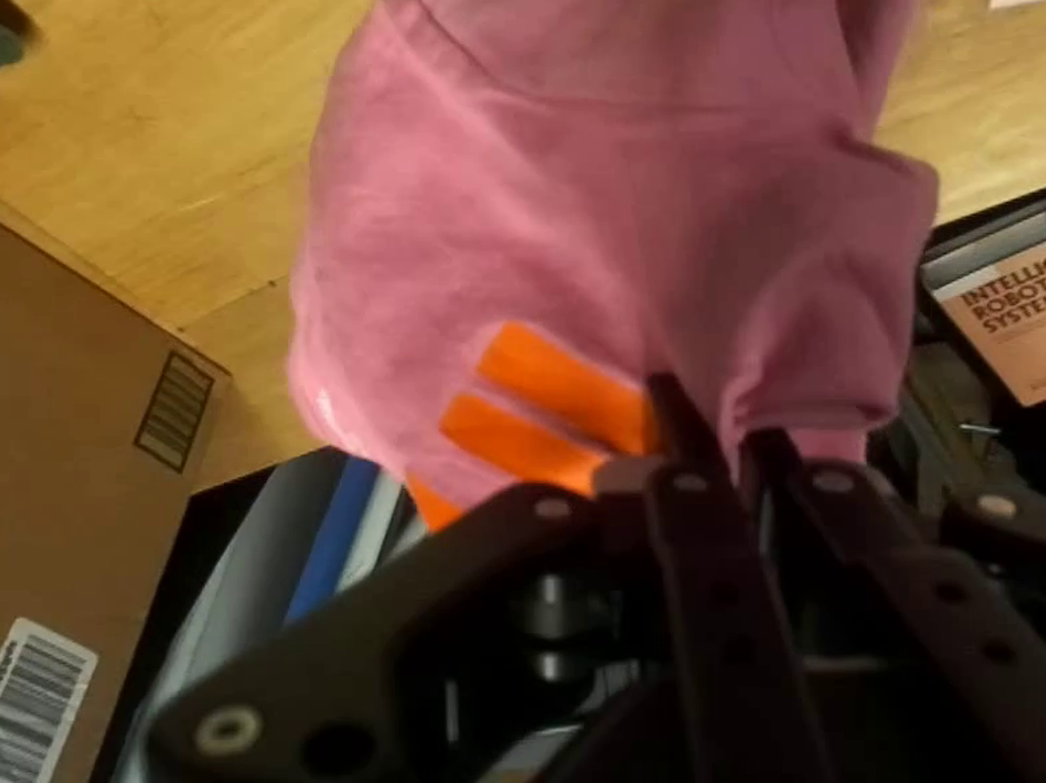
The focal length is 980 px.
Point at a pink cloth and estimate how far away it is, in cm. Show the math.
Location: (604, 178)
Edges: (334, 75), (934, 204)
Apparent size = sqrt((934 - 334)^2 + (204 - 75)^2) = 614 px
Real size: about 11.1 cm
Depth = focal length * real size / apparent size = 980 * 11.1 / 614 = 17.7 cm
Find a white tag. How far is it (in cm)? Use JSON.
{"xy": [15, 734], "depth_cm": 48.7}
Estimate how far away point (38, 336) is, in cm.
57.7
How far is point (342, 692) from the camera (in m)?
0.09
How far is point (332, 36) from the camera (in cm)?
47.3
